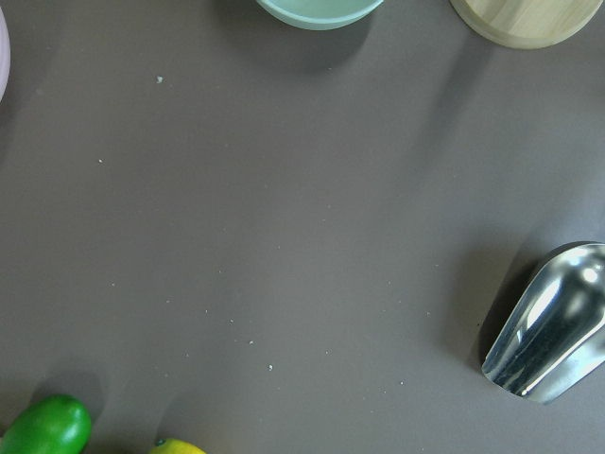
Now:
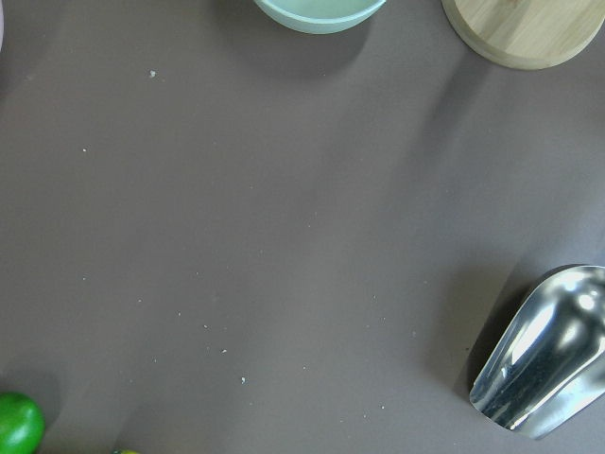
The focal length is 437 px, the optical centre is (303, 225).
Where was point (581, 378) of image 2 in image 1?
[586, 346]
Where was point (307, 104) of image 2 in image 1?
[314, 99]
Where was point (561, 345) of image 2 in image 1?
[566, 316]
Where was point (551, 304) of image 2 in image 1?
[557, 278]
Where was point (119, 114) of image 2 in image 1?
[131, 122]
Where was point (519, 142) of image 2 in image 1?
[523, 123]
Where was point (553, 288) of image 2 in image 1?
[559, 263]
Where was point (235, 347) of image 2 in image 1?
[261, 338]
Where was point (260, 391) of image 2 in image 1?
[287, 376]
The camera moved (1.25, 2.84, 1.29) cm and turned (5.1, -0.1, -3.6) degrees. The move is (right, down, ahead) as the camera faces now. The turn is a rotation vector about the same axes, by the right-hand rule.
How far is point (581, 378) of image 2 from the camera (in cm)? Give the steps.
Match in image 1: (586, 346)
Lens distortion: small
With the camera's turn undone = (586, 346) rotated by (-5.1, 0.1, 3.6) degrees = (586, 408)
Parallax in y = 408 - 378 = 30 px
Pixels from centre = 408 - 225 = 183 px
Depth = (focal length × move down - pixels from centre × move ahead) / parallax = (437 × 2.84 - 183 × 1.29) / 30 = (1241.08 - 236.07) / 30 = 1005.01 / 30 = 33.5 cm
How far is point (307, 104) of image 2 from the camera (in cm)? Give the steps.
Match in image 1: (314, 99)
Lens distortion: small
With the camera's turn undone = (314, 99) rotated by (-5.1, 0.1, 3.6) degrees = (321, 141)
Parallax in y = 141 - 104 = 37 px
Pixels from centre = 141 - 225 = -84 px
Depth = (focal length × move down - pixels from centre × move ahead) / parallax = (437 × 2.84 - (-84) × 1.29) / 37 = (1241.08 - (-108.36)) / 37 = 1349.44 / 37 = 36.5 cm
